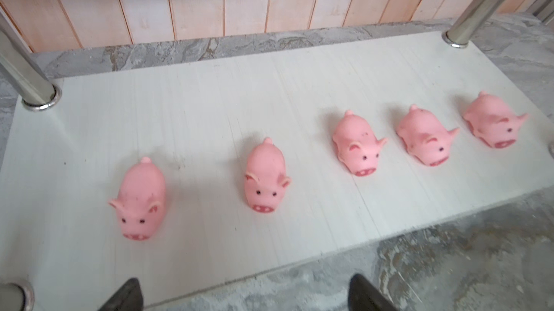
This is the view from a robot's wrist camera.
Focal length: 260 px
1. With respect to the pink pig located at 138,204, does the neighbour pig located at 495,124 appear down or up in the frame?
up
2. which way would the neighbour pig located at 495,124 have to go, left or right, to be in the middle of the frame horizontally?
left
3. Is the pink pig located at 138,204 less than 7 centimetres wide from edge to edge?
yes
